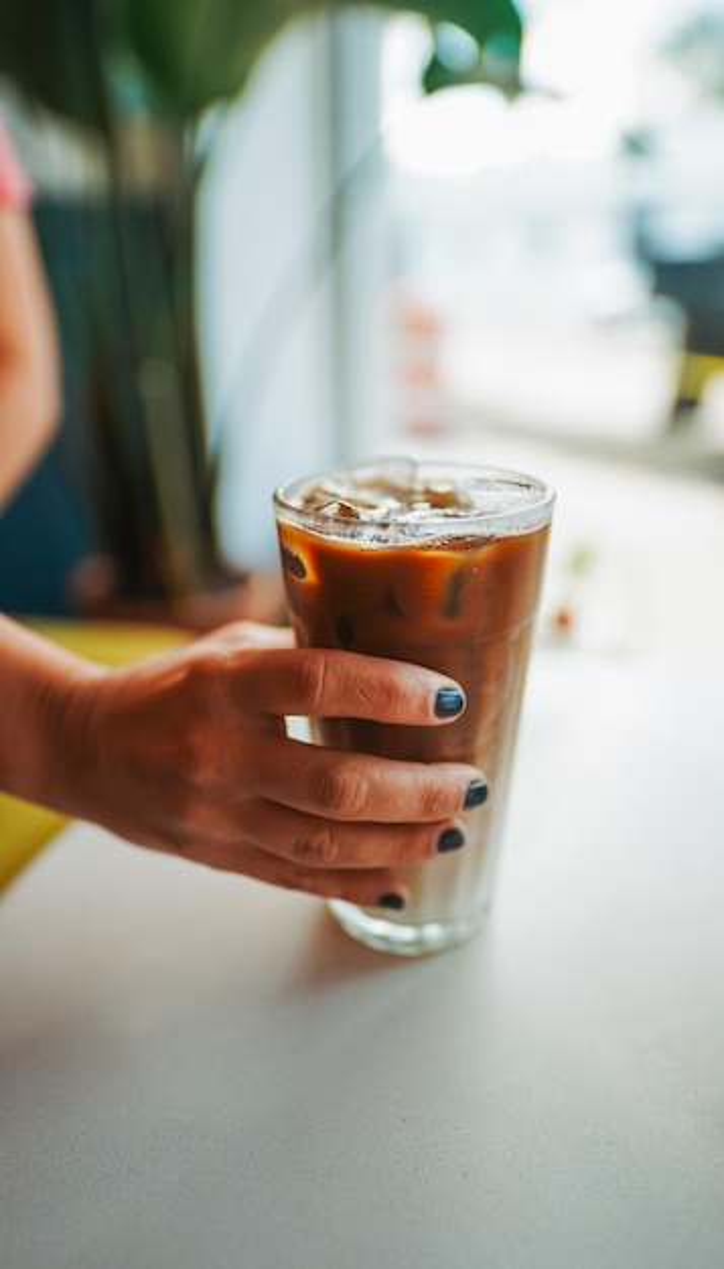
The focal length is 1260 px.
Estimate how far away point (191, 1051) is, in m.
0.373
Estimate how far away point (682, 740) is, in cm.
53.5
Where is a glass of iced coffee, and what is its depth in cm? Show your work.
Location: (432, 617)
Edge pixels: (404, 459), (449, 945)
Size in the image = √((449 - 404)² + (945 - 459)²) = 488 px
Actual size ≈ 15.0 cm
Distance from the camera = focal length · actual size / size in the image = 1260 · 15.0 / 488 = 38.7 cm
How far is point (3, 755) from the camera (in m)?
0.427
